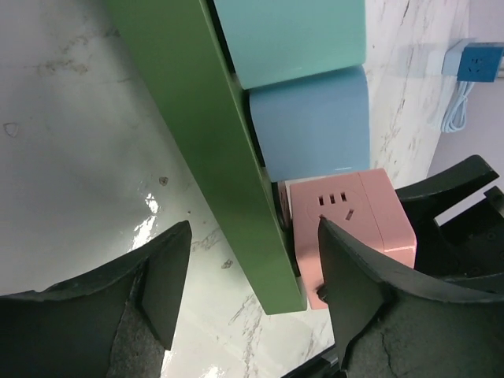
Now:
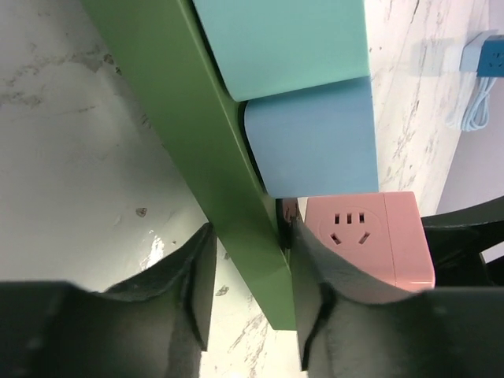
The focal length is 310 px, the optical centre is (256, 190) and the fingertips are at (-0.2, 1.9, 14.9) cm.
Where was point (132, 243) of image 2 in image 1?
[151, 211]
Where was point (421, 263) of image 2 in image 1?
[404, 231]
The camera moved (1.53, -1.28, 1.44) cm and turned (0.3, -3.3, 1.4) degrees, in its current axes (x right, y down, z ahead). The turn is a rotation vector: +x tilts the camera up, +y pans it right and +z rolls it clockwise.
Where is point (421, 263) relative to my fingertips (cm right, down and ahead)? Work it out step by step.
In image 1: (404, 231)
Lens distortion: small
Corrected for the turn = (404, 231) rotated by (-0.3, 3.3, -1.4) degrees = (428, 230)
Shift in y = 230 − 263 = -33 px
Pixels from centre = 230 − 190 = 40 px
Depth = (focal length × move down − pixels from centre × move ahead) ÷ shift = (310 × (-1.28) − 40 × 1.44) ÷ (-33) = (-396.8 − 57.6) ÷ (-33) = -454.4 ÷ (-33) = 13.8 cm
Right of the camera = (x − centre x) × depth ÷ focal length = (421 − 256) × 13.8 ÷ 310 = 7.3 cm
Down from the camera = (y − centre y) × depth ÷ focal length = (263 − 190) × 13.8 ÷ 310 = 3.2 cm
From the fingertips = (right, down, depth) − fingertips = (7.3, 3.2, 13.8) − (-0.2, 1.9, 14.9) = (7.5, 1.3, -1.1) cm
Between the fingers? no
